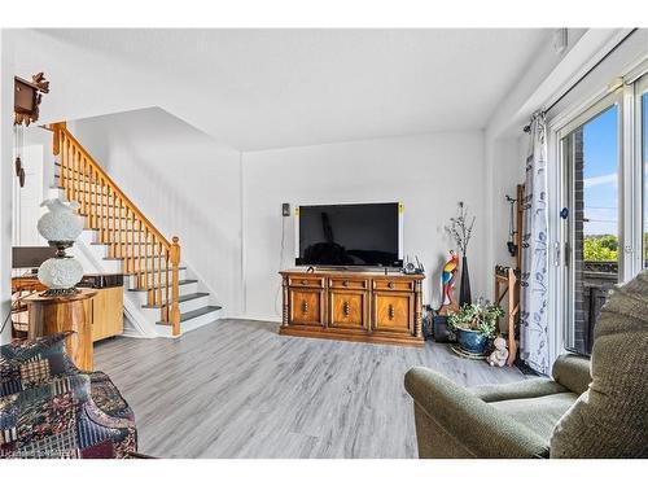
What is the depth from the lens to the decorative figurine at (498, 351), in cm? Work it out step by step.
Edge pixels: (504, 337), (492, 366)
Physical size across the view ≈ 28.3 cm
Size in the image = sqrt((504 - 492)^2 + (366 - 337)^2) = 31 px
Focal length ≈ 310 px
Depth = focal length * physical size / size in the image = 310 * 28.3 / 31 = 283.0 cm
